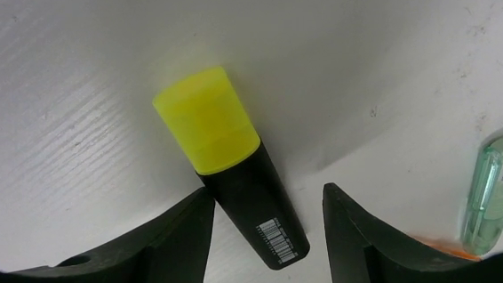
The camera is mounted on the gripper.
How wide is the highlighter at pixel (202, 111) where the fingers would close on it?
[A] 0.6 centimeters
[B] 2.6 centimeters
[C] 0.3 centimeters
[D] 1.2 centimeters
B
